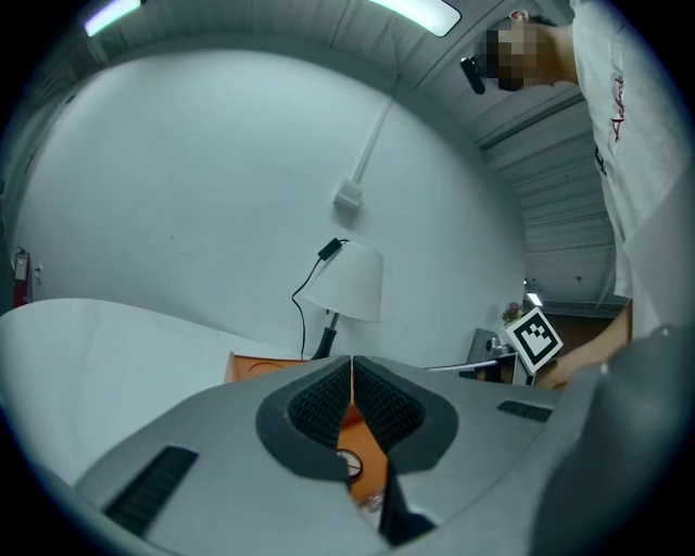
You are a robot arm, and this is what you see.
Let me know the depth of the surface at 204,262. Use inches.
16.5 inches

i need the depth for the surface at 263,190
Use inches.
19.2 inches

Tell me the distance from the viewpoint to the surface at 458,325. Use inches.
31.6 inches

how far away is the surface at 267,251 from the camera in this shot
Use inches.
19.4 inches

